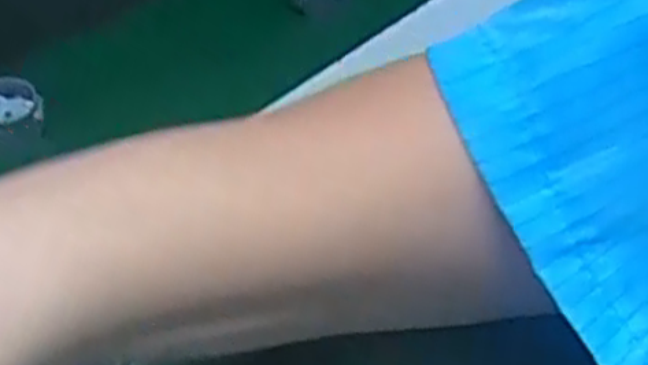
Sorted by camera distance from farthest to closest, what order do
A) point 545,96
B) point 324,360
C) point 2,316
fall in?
point 324,360, point 545,96, point 2,316

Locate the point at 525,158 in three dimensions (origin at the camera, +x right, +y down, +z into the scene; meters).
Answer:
(0.045, -0.005, 0.218)

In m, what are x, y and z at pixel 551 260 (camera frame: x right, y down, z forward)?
(0.051, 0.017, 0.218)

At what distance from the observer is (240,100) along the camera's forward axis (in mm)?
1367

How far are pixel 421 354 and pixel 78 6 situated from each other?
1.410 m

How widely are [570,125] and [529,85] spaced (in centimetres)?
1.3

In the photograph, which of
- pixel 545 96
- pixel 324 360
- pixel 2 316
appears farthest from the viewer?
pixel 324 360

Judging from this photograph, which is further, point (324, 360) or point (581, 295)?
point (324, 360)

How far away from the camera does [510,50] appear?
0.737ft

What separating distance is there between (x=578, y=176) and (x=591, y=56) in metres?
0.027

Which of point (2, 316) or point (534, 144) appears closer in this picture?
point (2, 316)

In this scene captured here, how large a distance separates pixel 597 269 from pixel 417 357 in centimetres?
5.7

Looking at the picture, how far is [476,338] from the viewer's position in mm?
260

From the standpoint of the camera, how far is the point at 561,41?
219mm

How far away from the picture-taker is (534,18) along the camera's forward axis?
23.1 centimetres

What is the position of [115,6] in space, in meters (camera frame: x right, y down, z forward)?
(-0.322, -0.273, 1.502)

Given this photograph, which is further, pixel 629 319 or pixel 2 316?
pixel 629 319

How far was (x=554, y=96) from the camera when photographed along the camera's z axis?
0.707ft

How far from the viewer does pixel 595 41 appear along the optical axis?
214mm

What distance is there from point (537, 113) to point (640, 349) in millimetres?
58

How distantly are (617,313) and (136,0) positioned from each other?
1.353 m

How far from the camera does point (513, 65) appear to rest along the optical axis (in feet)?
0.722

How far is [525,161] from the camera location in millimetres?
218
